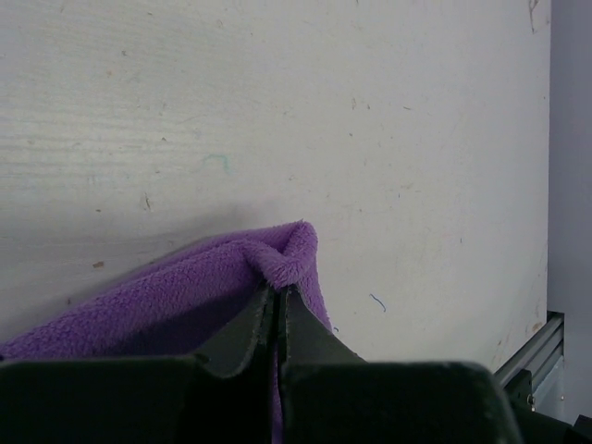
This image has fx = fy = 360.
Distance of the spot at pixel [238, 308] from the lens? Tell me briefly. Roughly 5.4 inches.
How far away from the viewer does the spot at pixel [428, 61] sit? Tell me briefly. 11.4 inches from the camera.
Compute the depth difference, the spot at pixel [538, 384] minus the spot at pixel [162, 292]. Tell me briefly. Close to 15.5 inches.
